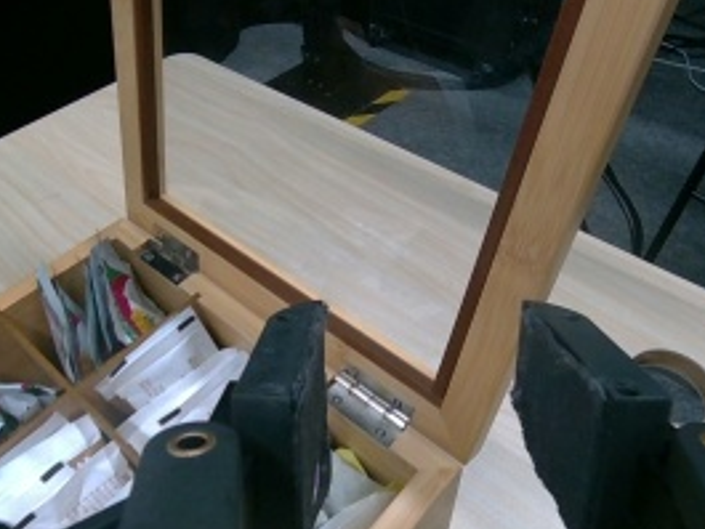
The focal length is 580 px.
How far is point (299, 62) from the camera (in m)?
0.213
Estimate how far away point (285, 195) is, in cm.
24.4
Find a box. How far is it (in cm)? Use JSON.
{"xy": [416, 447], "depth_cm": 22.7}
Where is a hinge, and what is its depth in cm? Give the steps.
Position in the image: (363, 402)
Endpoints: (333, 378), (401, 429)
Size in pixels = sqrt((401 - 333)^2 + (429 - 378)^2) = 85 px
Actual size: about 3.7 cm
Distance from the camera = focal length * actual size / size in pixels = 580 * 3.7 / 85 = 25.2 cm
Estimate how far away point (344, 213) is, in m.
0.228
